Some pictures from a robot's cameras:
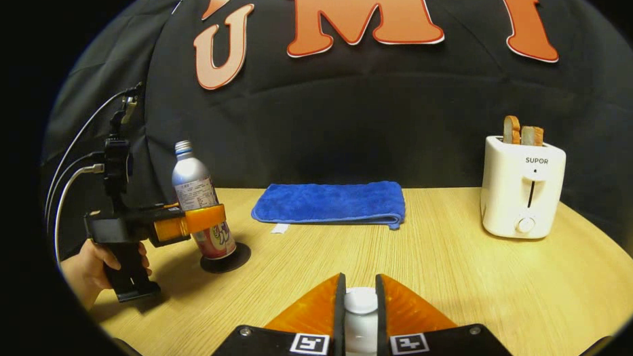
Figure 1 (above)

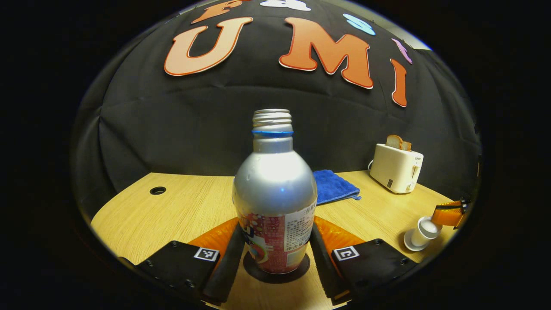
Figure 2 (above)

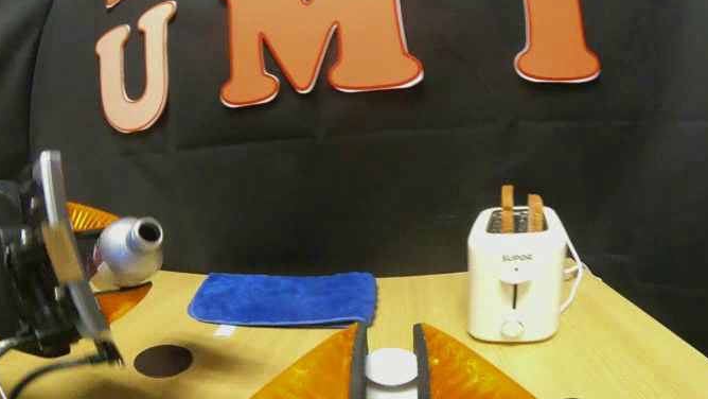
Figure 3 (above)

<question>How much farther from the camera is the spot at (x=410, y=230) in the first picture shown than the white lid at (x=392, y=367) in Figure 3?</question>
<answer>211mm</answer>
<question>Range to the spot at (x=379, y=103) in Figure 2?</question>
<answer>Approx. 337mm</answer>
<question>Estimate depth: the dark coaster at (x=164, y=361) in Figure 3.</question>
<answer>Approx. 384mm</answer>
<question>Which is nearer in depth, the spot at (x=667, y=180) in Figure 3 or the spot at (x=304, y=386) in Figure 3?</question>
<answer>The spot at (x=304, y=386) in Figure 3</answer>
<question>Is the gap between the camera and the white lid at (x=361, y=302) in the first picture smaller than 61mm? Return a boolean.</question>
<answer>False</answer>
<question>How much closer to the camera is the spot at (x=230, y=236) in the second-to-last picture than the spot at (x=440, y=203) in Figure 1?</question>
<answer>309mm</answer>
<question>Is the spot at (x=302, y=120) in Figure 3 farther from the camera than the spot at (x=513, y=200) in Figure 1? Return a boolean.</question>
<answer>True</answer>
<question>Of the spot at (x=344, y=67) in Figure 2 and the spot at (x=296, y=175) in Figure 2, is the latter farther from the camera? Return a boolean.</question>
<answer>False</answer>
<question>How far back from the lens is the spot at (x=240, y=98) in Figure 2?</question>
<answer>Approx. 272mm</answer>
